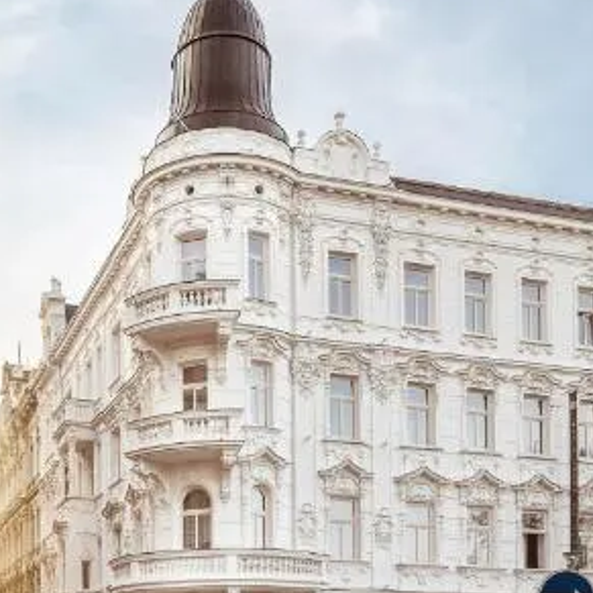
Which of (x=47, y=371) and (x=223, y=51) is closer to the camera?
(x=223, y=51)

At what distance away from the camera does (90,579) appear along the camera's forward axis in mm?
60964

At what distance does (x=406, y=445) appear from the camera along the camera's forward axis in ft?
159

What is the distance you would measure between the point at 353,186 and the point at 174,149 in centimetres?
516

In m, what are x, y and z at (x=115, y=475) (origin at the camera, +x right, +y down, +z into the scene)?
(-5.98, 5.91, 56.67)

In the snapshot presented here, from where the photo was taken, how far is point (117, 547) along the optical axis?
183ft

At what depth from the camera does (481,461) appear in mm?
49200

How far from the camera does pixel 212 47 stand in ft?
161

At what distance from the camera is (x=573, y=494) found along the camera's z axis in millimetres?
28692

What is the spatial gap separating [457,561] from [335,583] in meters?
3.93

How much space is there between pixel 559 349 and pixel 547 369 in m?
0.82

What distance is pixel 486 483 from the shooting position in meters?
49.2

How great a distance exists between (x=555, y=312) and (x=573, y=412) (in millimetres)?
20728

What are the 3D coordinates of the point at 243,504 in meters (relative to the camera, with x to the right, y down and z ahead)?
(-1.41, 5.53, 45.63)

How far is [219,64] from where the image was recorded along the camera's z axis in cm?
4878

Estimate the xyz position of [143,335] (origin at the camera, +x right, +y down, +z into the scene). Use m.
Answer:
(-4.19, 1.06, 46.97)

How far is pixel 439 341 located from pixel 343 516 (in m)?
5.76

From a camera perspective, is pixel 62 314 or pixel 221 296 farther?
pixel 62 314

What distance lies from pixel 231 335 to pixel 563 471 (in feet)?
37.9

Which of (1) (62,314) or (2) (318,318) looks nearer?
(2) (318,318)

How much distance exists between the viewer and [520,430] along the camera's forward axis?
49908 millimetres
